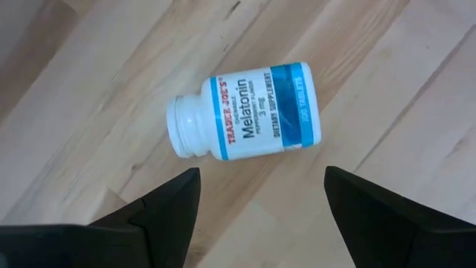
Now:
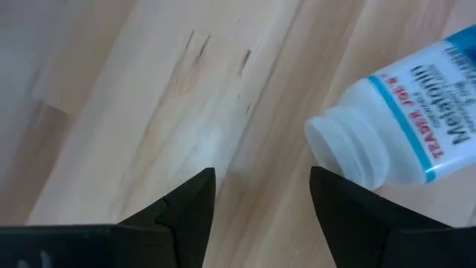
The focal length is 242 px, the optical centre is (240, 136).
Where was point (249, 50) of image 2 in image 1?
[239, 1]
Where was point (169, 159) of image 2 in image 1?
[154, 72]
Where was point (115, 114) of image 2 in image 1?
[117, 24]
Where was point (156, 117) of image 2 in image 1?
[150, 36]
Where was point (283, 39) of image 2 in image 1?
[267, 1]
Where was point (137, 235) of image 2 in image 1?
on the gripper
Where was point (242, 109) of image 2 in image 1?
[220, 48]
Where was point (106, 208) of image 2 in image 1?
[95, 98]
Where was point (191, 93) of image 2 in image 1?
[183, 24]
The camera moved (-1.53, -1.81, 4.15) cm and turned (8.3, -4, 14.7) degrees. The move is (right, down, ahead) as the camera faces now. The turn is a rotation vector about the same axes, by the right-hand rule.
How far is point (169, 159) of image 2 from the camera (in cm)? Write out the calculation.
Same point in image 1: (154, 72)
Lens distortion: small
Corrected for the turn = (154, 72) rotated by (-8.3, 4, -14.7) degrees = (166, 130)
Disparity in y = 130 − 159 = -29 px
Pixels from centre = 130 − 136 = -6 px
Depth = (focal length × move down − pixels from centre × move ahead) ÷ disparity = (242 × (-1.81) − (-6) × 4.15) ÷ (-29) = (-438.02 − (-24.9)) ÷ (-29) = -413.12 ÷ (-29) = 14.2 cm
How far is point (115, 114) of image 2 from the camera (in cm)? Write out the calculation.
Same point in image 1: (117, 24)
Lens distortion: small
Corrected for the turn = (117, 24) rotated by (-8.3, 4, -14.7) degrees = (124, 96)
Disparity in y = 96 − 114 = -18 px
Pixels from centre = 96 − 136 = -40 px
Depth = (focal length × move down − pixels from centre × move ahead) ÷ disparity = (242 × (-1.81) − (-40) × 4.15) ÷ (-18) = (-438.02 − (-166)) ÷ (-18) = -272.02 ÷ (-18) = 15.1 cm
